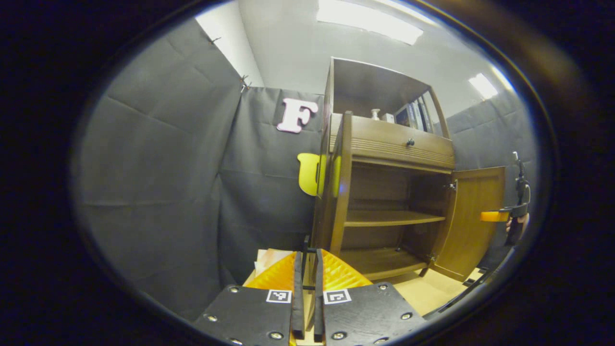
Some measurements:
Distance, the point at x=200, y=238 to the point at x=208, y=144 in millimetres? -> Approximately 586 mm.
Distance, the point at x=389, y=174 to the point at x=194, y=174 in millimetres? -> Approximately 1067 mm.
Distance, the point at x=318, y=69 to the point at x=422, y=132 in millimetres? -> Approximately 2074 mm.
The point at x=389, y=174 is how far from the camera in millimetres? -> Somewhere near 809 mm.
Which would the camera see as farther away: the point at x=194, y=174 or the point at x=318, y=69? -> The point at x=318, y=69.
